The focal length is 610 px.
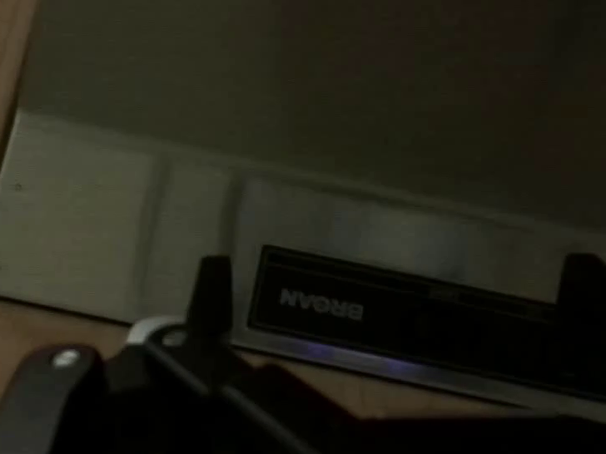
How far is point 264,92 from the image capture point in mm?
214

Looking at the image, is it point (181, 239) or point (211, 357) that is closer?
point (211, 357)

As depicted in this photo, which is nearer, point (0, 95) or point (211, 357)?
point (211, 357)

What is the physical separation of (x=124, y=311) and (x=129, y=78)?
0.083m

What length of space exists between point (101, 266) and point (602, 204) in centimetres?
18.4

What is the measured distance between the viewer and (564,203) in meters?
0.227

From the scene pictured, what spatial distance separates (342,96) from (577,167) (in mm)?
88

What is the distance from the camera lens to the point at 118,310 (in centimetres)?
21.6

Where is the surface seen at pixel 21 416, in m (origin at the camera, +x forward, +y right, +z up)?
(0.091, -0.042, -0.029)

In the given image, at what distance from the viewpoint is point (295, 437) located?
83 mm

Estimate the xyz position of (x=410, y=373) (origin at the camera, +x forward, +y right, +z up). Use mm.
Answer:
(221, 38, -53)

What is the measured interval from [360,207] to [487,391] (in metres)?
0.080

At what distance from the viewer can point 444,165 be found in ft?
0.731

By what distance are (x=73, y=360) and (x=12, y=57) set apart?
17.0cm

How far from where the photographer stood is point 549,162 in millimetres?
220

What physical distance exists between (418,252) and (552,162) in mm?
57

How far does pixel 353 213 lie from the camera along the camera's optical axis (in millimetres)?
225

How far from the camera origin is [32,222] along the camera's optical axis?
0.714 feet

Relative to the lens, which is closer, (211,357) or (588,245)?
(211,357)

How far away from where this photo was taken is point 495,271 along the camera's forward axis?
0.746ft

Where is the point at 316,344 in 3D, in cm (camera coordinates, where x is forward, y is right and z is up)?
(21.9, 0.5, -4.2)
